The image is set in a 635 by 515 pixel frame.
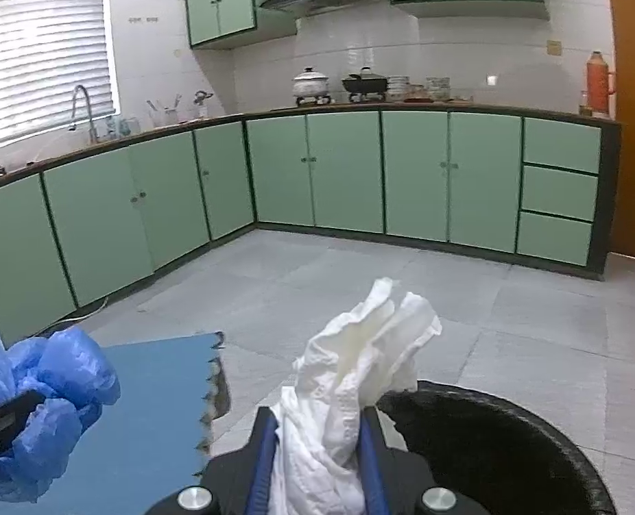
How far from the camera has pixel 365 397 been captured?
11.5 centimetres

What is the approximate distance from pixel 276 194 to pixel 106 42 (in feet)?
4.88

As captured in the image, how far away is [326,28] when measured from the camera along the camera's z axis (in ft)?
8.23

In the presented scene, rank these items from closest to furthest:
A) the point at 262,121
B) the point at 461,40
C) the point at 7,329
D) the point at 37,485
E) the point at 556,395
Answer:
the point at 37,485 < the point at 556,395 < the point at 7,329 < the point at 461,40 < the point at 262,121

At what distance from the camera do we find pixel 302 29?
102.11 inches

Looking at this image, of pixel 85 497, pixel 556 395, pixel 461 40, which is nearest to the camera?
pixel 85 497

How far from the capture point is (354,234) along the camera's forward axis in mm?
2385

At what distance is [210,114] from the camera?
288.4cm

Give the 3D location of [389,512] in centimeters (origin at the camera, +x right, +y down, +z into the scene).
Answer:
(1.5, 5.1, 7.2)

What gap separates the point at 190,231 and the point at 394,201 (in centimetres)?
111.7

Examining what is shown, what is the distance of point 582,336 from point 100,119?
8.641ft

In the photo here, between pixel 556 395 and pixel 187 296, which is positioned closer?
pixel 556 395

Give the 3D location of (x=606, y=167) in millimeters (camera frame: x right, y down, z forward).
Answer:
(1243, -441, 1496)

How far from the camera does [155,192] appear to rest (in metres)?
2.04

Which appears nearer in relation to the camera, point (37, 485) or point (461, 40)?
point (37, 485)

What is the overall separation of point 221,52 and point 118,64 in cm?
89.9

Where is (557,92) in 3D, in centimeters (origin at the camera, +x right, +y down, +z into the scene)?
(128.1, -94.7, 190.8)

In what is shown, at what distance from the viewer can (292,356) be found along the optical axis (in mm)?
1378

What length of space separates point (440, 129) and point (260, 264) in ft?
3.69

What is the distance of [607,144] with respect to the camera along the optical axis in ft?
4.78

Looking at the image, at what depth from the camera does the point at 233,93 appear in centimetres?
303.9

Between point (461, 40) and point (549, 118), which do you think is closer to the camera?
point (549, 118)

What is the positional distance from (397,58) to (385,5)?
0.36 meters
